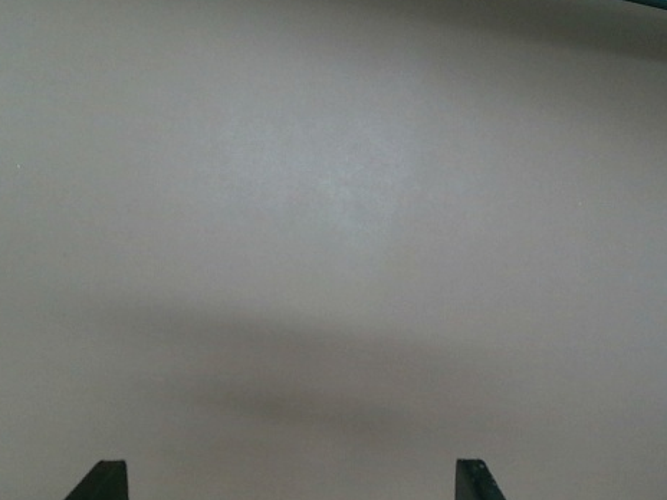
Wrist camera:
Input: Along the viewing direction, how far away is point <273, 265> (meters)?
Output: ~0.566 m.
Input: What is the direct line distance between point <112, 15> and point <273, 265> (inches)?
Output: ~11.7 in.
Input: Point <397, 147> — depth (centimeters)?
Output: ~56.8 cm.
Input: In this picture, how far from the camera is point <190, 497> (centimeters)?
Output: ~56.8 cm.
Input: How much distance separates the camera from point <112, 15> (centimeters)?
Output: ~55.7 cm.
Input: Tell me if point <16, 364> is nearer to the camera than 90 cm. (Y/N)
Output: Y.
